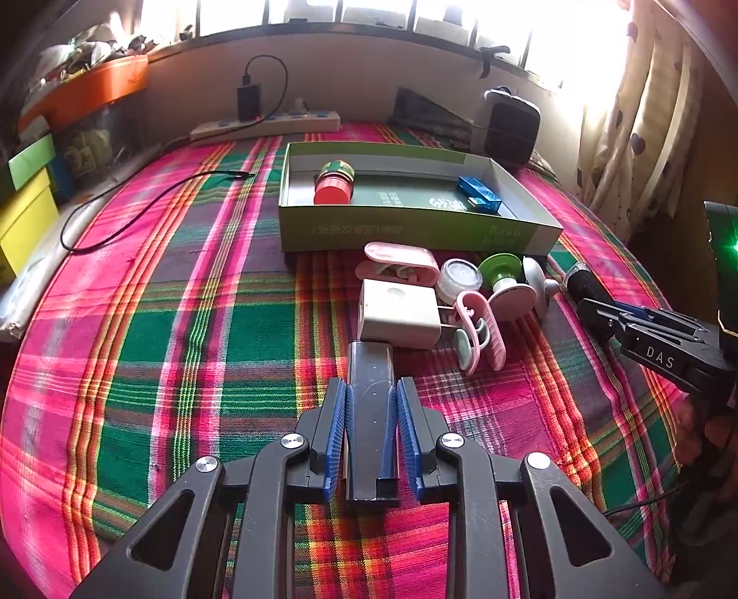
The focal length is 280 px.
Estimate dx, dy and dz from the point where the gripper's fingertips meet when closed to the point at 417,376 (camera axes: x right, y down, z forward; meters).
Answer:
(0.025, -0.003, 0.008)

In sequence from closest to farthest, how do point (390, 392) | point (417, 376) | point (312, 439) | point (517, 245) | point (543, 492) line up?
1. point (543, 492)
2. point (312, 439)
3. point (390, 392)
4. point (417, 376)
5. point (517, 245)

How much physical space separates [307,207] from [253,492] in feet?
0.49

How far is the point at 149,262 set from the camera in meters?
0.17

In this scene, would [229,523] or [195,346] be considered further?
[195,346]

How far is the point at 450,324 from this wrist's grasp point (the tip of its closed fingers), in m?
0.06

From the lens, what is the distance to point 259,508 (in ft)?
0.17

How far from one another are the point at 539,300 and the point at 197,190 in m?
0.32

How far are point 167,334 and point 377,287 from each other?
124 mm

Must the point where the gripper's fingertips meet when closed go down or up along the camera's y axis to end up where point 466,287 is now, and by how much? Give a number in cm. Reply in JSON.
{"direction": "up", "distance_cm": 5.0}

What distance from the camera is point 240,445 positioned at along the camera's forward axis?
0.349 feet

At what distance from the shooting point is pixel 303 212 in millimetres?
161

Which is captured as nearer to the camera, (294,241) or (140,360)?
(140,360)

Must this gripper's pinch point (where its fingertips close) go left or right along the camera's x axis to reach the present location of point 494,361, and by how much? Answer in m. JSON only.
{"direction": "right", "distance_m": 0.067}

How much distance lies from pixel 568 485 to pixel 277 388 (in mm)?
122

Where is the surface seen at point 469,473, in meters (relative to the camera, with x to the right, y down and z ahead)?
(0.026, 0.042, 0.063)

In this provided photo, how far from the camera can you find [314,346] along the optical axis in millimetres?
143

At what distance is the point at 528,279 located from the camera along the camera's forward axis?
6.34 inches

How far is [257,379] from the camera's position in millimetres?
128

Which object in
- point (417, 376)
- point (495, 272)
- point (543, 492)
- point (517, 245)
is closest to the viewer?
point (543, 492)

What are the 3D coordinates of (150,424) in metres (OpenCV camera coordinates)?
(-0.107, 0.054, 0.101)

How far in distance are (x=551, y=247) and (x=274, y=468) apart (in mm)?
275

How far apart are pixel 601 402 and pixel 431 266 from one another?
14.9 cm

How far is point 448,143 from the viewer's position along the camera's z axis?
44.4 cm

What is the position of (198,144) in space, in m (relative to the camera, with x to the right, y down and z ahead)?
(-0.279, -0.278, 0.346)

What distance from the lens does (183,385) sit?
118 mm

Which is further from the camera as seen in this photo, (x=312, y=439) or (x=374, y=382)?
(x=374, y=382)
